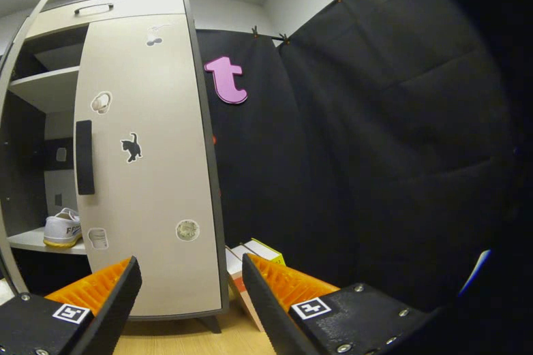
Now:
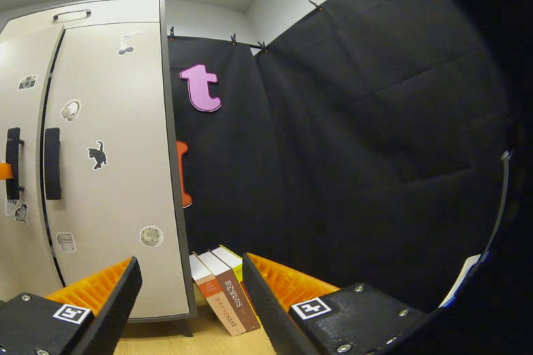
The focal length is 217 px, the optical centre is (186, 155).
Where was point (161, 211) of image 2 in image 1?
[197, 204]
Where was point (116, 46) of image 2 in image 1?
[144, 38]
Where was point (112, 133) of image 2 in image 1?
[144, 124]
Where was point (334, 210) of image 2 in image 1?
[362, 203]
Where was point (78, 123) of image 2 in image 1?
[110, 115]
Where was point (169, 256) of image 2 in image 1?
[203, 250]
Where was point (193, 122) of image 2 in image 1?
[221, 114]
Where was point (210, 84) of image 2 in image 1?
[235, 76]
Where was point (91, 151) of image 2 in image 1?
[125, 143]
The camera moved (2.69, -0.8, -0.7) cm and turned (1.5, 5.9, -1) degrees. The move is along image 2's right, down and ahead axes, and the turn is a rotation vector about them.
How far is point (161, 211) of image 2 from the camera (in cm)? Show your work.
Match in image 1: (197, 204)
Lens distortion: too large to triangulate
Depth: about 39.9 cm
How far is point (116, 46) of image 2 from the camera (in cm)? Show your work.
Match in image 1: (144, 38)
Lens distortion: too large to triangulate
Depth: about 44.2 cm
